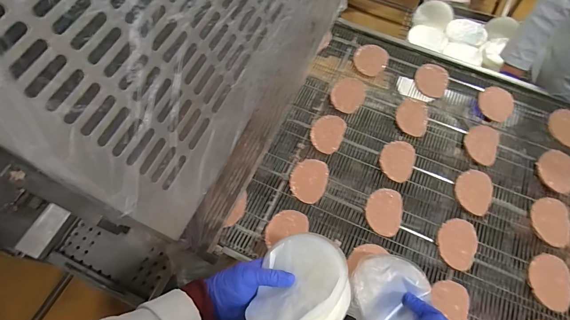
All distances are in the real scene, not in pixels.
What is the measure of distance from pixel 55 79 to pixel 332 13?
23.58 inches

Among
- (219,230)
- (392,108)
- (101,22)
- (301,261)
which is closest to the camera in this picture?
(101,22)

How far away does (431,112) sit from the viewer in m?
0.74

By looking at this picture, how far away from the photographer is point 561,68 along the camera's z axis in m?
1.02

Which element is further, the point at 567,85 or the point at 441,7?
the point at 441,7

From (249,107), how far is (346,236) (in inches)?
11.97

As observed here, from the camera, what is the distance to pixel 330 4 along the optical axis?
696 mm

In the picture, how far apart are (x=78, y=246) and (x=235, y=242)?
0.57 meters

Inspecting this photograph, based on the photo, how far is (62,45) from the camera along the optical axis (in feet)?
0.99

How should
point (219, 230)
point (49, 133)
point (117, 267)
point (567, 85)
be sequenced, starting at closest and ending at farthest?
point (49, 133)
point (219, 230)
point (117, 267)
point (567, 85)

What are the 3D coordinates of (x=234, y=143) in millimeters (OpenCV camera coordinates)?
(-73, -23, 473)

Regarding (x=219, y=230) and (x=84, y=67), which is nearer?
(x=84, y=67)

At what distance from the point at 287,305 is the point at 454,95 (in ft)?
2.12

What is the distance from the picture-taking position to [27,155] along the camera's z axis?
0.28 meters

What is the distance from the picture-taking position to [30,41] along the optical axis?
283 mm

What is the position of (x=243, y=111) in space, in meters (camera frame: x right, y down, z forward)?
(-0.061, -0.072, 0.481)

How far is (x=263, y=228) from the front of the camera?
0.62 metres

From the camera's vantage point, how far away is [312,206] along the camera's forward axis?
638 millimetres

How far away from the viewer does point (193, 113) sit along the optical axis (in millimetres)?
418

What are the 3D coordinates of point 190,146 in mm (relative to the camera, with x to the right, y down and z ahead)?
(-120, -17, 418)

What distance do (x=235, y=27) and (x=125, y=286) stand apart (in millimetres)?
747

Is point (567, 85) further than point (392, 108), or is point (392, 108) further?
point (567, 85)

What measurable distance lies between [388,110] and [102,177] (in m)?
0.59
